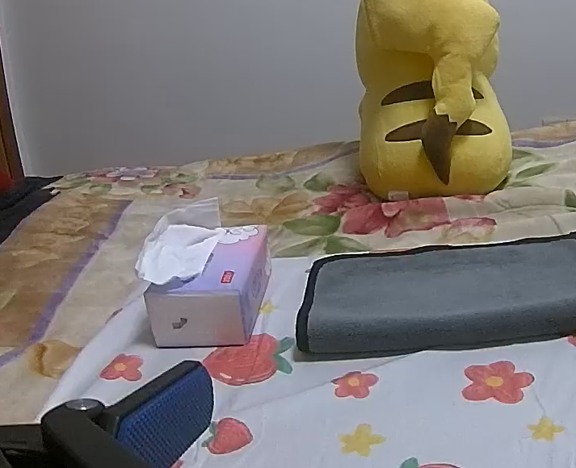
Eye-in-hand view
### Of the two, the point at (x=299, y=131) and the strawberry-print cloth at (x=446, y=428), which one is farther back?
The point at (x=299, y=131).

### Of the two, the grey towel at (x=466, y=295) and the point at (x=541, y=131), which one is farther back?
The point at (x=541, y=131).

### Of the two, the point at (x=293, y=14) and the point at (x=439, y=219), which one is farther back?
The point at (x=293, y=14).

### Of the two, the point at (x=498, y=110) and the point at (x=236, y=89), which one is farther back?
The point at (x=236, y=89).

### What's the camera depth reading for the point at (x=321, y=456) (cm)? No need to be exact. Say it as you would aloud.
Thirty-seven centimetres.

